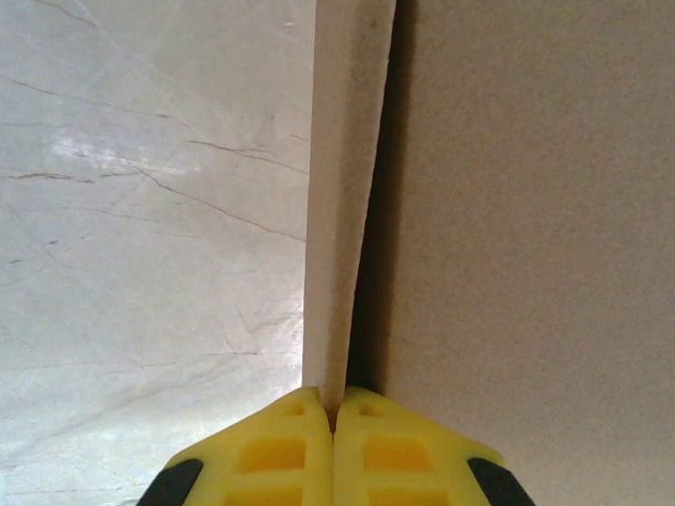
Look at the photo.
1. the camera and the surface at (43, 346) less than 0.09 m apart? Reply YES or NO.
NO.
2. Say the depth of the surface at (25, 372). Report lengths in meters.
0.145 m.
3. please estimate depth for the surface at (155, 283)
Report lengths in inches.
5.5 in.
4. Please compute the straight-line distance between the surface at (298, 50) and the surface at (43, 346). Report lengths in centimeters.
12.8 cm.
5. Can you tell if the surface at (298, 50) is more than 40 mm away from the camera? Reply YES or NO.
YES.
